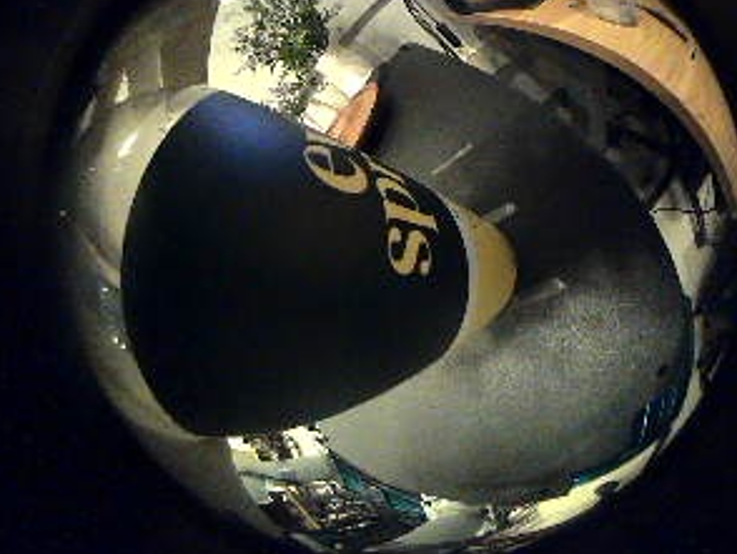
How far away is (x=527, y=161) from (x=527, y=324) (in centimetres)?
11.7

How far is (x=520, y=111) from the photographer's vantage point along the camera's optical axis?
81 millimetres

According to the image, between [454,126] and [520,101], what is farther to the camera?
[454,126]

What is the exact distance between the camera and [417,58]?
198 millimetres

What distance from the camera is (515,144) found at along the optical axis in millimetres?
92

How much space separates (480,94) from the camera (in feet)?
0.358

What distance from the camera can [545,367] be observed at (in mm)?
83

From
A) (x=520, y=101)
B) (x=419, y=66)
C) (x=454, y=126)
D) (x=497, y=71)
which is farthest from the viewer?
(x=497, y=71)

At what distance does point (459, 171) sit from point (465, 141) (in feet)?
0.114

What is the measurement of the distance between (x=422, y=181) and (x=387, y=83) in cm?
33.7

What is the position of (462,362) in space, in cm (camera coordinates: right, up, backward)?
(6.7, -6.9, -13.2)

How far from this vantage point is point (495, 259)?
0.088 meters

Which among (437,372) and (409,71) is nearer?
(437,372)

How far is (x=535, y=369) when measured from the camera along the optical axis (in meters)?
0.088

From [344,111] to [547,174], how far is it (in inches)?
17.88

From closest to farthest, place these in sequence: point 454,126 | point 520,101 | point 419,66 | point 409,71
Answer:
point 520,101 < point 454,126 < point 419,66 < point 409,71

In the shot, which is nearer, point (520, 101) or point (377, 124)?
point (520, 101)

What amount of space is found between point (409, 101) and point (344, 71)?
0.708 ft

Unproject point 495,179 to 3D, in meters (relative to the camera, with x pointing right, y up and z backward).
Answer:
(0.098, 0.072, -0.110)

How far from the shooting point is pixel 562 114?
1.025 feet

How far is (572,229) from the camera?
0.069 metres

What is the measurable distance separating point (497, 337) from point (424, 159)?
186 millimetres

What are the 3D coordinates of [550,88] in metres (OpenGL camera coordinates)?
(0.756, 0.746, -0.261)
